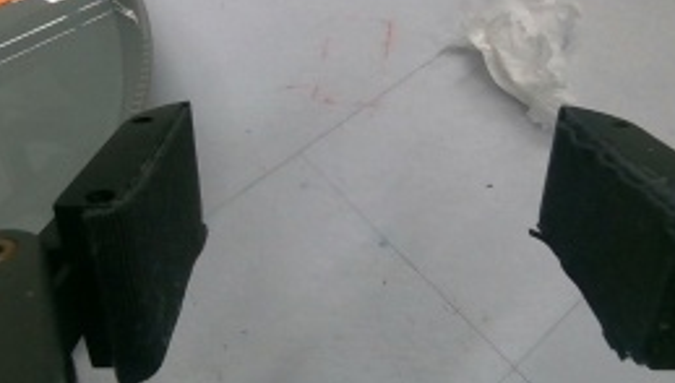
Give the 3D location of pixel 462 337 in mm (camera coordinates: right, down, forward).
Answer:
(34, 40, 154)

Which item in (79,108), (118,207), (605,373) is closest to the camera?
(118,207)

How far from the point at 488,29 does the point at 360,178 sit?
2.82 inches

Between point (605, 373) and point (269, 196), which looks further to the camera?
point (269, 196)

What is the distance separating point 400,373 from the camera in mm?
150

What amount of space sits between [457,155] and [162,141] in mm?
114

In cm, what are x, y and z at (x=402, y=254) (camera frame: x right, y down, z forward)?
(1.9, 1.9, 16.8)

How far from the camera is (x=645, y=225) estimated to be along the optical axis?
0.081m

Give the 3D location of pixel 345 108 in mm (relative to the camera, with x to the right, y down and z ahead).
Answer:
(3, -29, 196)

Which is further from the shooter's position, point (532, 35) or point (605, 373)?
point (532, 35)

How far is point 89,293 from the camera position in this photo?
79mm

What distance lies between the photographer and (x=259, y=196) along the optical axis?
0.585 feet

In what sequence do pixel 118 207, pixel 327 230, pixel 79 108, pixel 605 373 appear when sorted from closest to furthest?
pixel 118 207, pixel 605 373, pixel 327 230, pixel 79 108

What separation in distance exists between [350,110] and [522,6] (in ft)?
0.242

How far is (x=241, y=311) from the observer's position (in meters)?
0.159

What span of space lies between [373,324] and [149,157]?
89 millimetres

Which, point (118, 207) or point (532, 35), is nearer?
point (118, 207)

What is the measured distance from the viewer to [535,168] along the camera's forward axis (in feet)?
0.597

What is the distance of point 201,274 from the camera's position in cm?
16.5

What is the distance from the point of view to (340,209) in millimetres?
176

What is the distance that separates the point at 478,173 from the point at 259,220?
0.071 metres

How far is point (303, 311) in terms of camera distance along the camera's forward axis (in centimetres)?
15.9

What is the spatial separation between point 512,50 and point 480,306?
0.089 metres
